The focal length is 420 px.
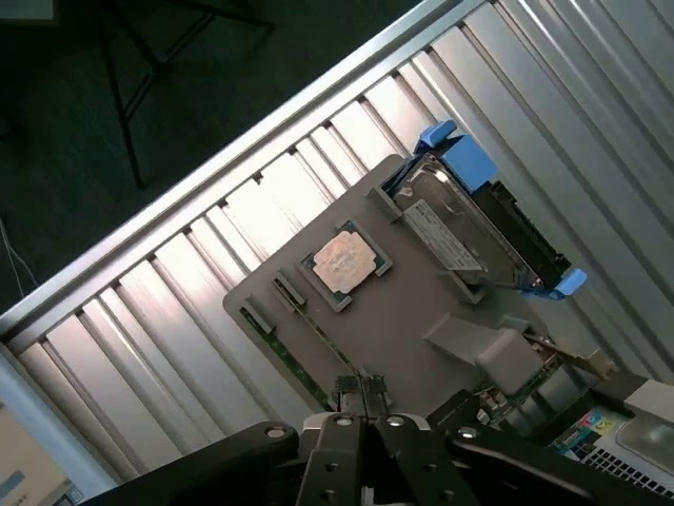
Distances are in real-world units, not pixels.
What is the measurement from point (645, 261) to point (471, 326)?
0.693 feet

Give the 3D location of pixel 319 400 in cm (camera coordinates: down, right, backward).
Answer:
(11.7, -1.3, -34.2)

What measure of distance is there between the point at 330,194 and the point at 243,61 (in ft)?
3.340

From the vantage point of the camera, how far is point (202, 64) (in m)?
1.212

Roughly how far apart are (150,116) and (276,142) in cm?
100.3

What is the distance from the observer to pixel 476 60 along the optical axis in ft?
1.273

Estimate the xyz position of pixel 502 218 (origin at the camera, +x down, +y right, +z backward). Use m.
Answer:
(-0.022, 0.091, -0.225)

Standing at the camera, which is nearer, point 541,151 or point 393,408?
point 393,408

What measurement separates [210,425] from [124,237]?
0.184m

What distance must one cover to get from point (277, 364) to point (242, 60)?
1107 mm

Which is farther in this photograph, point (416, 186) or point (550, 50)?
point (550, 50)

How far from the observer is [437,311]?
36.8 centimetres

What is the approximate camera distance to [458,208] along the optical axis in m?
0.235

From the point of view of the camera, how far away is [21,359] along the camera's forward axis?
36.2cm

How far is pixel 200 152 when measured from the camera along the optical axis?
3.914 feet

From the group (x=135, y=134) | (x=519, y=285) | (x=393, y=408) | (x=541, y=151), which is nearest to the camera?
(x=519, y=285)

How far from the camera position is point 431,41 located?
1.274 ft

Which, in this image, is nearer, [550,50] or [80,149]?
[550,50]

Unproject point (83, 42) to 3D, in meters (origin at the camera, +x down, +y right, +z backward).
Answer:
(-0.643, -0.752, -1.223)

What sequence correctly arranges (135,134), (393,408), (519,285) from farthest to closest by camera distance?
(135,134), (393,408), (519,285)

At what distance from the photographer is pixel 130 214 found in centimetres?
118.6

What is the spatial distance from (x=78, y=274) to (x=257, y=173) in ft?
0.601

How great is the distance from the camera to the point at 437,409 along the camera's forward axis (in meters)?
0.338
